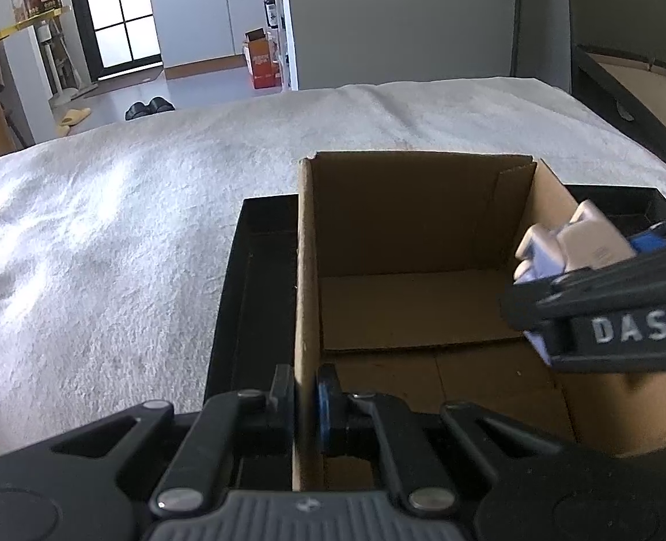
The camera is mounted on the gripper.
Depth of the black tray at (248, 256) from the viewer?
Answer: 315 millimeters
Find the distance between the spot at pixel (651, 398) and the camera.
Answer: 139 millimeters
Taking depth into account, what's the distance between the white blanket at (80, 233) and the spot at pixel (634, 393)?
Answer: 474 millimeters
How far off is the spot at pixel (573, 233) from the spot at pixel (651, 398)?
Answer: 83 millimeters
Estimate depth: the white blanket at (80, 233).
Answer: 390 millimeters
